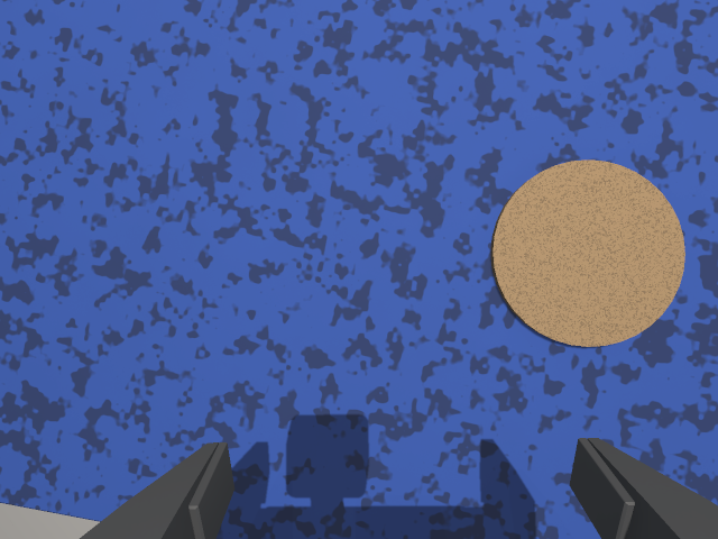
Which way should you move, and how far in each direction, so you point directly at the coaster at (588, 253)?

Right 10 cm; up 4 cm

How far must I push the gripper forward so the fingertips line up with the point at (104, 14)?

About 15 cm

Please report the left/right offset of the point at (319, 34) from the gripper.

Left 3 cm

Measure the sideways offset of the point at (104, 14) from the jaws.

Left 15 cm

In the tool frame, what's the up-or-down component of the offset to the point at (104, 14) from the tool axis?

Up 16 cm

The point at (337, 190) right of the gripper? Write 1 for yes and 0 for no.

0

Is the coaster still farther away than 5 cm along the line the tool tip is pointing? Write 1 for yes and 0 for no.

1

